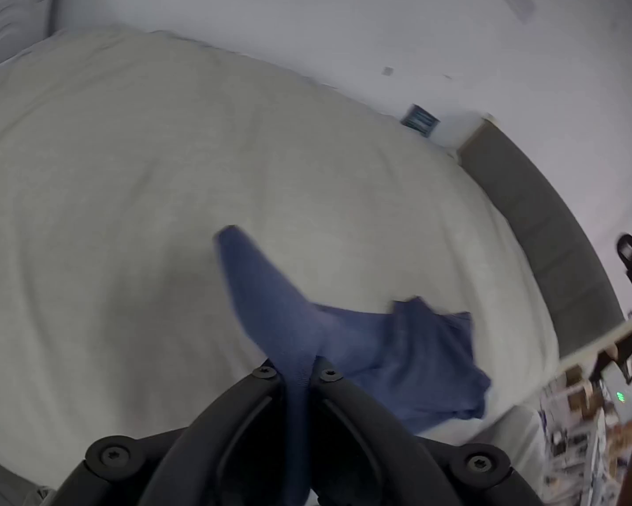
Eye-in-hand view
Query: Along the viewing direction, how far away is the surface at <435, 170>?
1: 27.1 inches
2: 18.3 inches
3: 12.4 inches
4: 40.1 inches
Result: 1
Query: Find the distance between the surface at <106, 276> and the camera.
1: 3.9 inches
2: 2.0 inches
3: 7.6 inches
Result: 3
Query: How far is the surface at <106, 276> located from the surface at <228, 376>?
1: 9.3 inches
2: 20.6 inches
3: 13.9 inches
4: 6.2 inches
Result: 4
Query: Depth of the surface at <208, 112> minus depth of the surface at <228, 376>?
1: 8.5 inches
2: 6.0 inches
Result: 1
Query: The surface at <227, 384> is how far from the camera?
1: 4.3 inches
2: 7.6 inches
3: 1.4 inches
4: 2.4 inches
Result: 2
